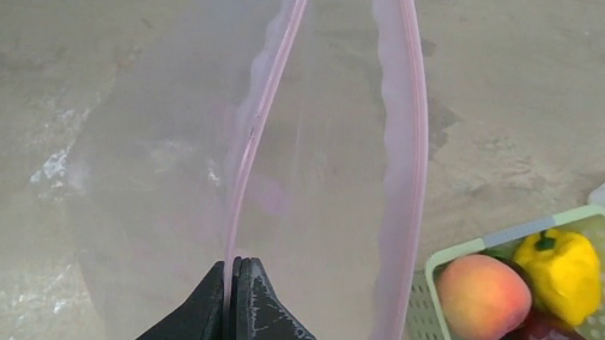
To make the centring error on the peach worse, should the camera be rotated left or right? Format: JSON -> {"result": "left"}
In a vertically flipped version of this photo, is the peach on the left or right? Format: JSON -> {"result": "right"}
